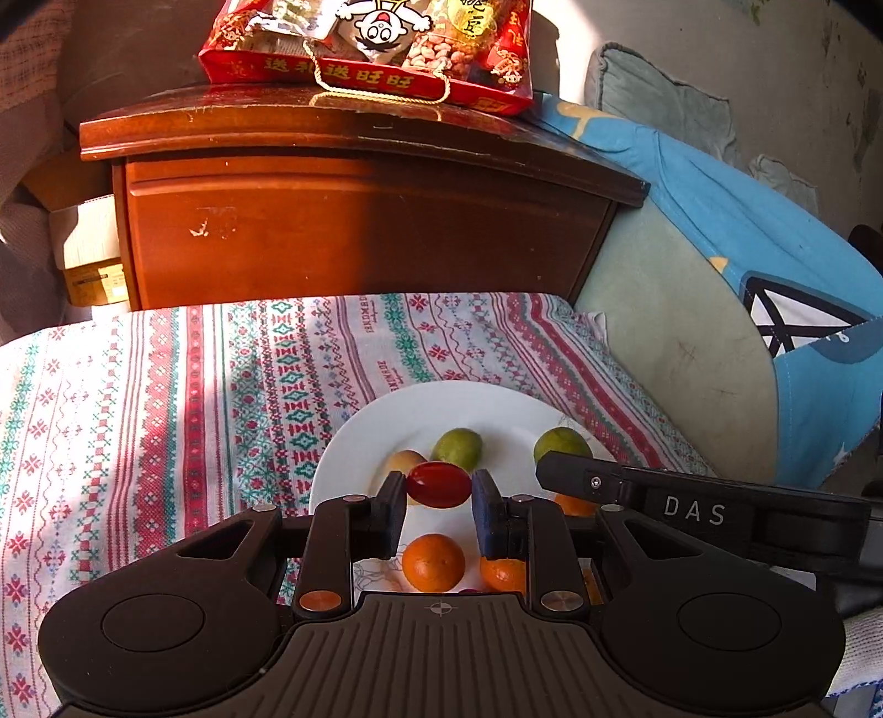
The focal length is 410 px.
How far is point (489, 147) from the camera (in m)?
0.273
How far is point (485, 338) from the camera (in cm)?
35.5
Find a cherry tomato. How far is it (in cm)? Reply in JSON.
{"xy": [440, 484], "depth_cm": 14.5}
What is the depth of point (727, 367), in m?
0.288
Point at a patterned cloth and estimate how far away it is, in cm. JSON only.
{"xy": [142, 427], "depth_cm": 20.7}
